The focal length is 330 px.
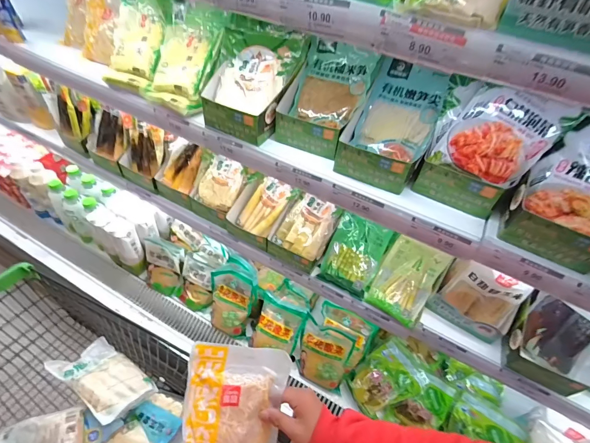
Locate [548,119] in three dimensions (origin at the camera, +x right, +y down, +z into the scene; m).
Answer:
(0.381, -0.153, 0.490)

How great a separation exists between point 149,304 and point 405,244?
0.87 m

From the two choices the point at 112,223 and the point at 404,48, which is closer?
the point at 404,48

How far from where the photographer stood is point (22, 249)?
4.025 feet

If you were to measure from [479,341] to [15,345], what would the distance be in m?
1.22

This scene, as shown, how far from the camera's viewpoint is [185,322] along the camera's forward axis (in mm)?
1105

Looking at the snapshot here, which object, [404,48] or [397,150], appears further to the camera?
[397,150]

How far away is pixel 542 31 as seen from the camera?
0.34m

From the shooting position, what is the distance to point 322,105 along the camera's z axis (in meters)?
0.66

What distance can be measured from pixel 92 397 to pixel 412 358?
0.89m

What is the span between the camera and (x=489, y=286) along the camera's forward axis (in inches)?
24.97

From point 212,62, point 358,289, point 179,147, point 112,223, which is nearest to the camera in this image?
point 212,62

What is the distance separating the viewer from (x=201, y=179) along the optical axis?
92.3 centimetres

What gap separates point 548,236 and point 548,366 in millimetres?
368

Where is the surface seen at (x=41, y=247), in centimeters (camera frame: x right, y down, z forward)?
(-96.2, 10.0, 123.9)

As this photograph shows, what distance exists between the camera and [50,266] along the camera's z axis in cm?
120.4

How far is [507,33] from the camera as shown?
14.15 inches

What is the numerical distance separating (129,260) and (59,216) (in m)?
0.35

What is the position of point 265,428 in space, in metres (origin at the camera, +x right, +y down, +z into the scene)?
(-0.044, 0.309, 0.487)

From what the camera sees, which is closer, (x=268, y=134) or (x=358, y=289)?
(x=268, y=134)

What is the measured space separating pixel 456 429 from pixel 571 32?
36.98 inches

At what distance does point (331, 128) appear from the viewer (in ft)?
2.00

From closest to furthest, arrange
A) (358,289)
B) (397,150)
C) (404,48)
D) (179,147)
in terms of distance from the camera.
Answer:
(404,48) < (397,150) < (358,289) < (179,147)
